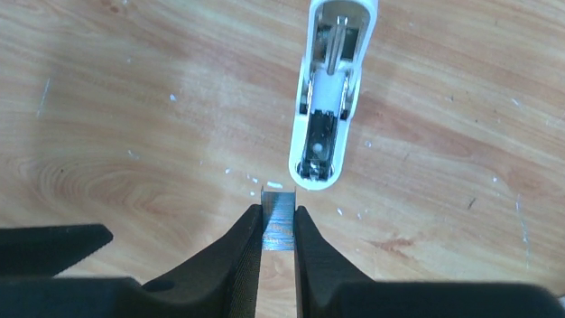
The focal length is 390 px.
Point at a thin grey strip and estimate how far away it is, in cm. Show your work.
Pixel: (277, 197)
Edges: (278, 191), (278, 250)
Span in pixels = 250 − 191 = 59 px
Real span ≈ 2.3 cm
Depth = focal length × real span / span in pixels = 390 × 2.3 / 59 = 15.2 cm
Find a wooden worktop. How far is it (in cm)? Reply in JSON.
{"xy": [77, 83], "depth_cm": 20.3}
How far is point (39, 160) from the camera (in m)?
0.216
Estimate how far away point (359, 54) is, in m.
0.150
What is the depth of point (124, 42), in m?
0.195
